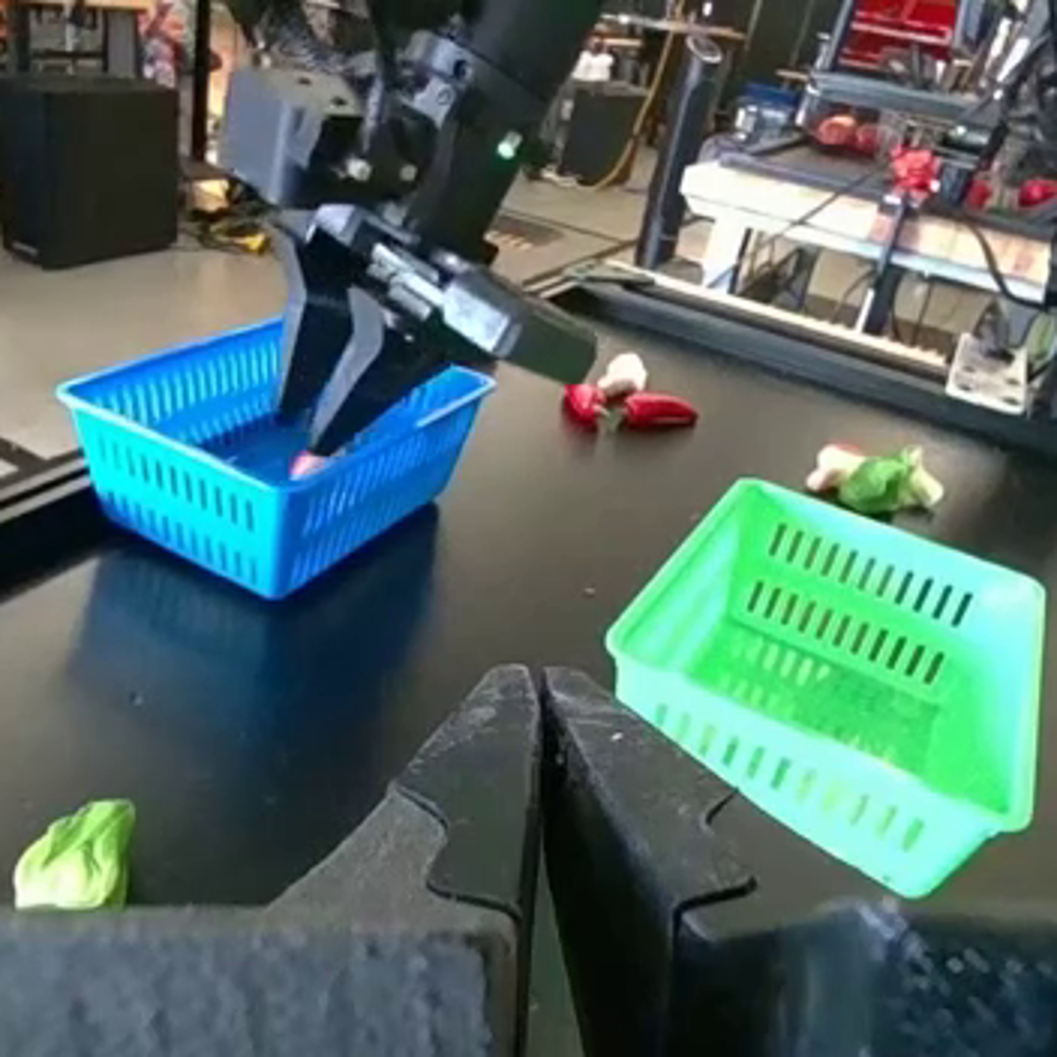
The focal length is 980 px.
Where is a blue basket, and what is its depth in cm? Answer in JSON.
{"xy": [274, 454], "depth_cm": 44.1}
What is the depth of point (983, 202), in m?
1.54
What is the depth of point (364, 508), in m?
0.38
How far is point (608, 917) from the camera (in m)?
0.07
